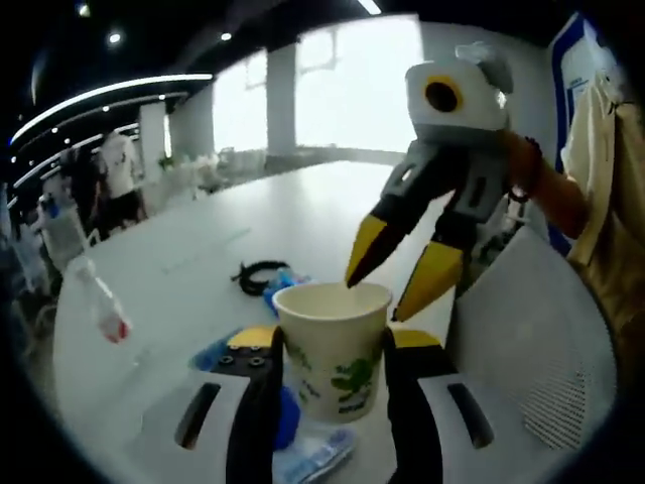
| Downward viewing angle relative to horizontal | 28° |
